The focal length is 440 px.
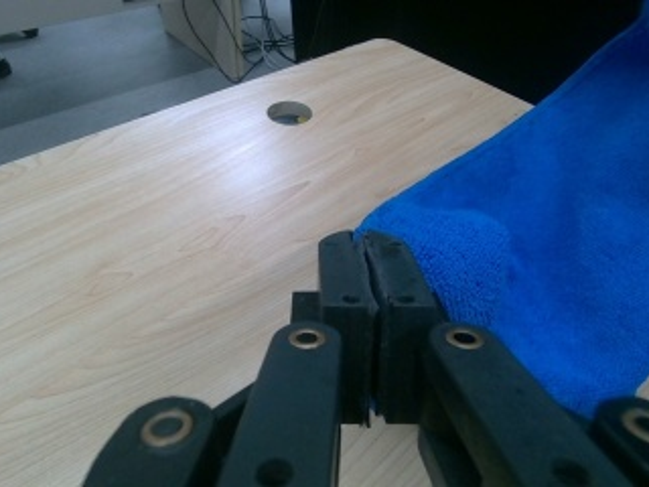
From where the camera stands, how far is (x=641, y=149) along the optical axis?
0.616 ft

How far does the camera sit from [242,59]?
1714mm

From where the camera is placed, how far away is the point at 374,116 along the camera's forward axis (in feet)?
1.610

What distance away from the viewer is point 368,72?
564 mm

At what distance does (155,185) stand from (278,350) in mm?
351

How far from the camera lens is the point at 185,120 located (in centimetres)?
45.6

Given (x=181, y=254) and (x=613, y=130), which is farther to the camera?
(x=181, y=254)

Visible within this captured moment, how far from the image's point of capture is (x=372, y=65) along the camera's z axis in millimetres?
577

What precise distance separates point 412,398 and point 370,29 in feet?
4.644

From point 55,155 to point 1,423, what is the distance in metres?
0.254

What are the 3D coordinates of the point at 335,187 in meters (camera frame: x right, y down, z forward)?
(0.010, -0.051, 0.401)

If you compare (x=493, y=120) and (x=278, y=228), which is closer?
(x=278, y=228)

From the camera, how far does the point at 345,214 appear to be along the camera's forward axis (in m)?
0.378

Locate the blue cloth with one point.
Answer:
[572,234]

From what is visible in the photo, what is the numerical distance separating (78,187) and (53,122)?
130.2 cm

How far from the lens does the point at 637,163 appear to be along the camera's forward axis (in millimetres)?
187

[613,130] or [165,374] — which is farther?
[165,374]

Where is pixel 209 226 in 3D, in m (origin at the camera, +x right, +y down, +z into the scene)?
(-0.093, -0.014, 0.355)
